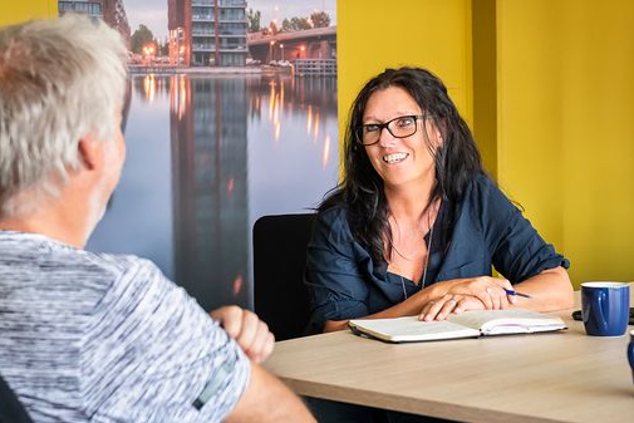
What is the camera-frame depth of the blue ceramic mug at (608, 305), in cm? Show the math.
Edge pixels: (605, 281), (605, 336)
Real size parallel to the image plane ≈ 10.6 cm
Apparent size = 336 - 281 = 55 px
Focal length ≈ 1140 px
Depth = focal length * real size / apparent size = 1140 * 10.6 / 55 = 219.7 cm
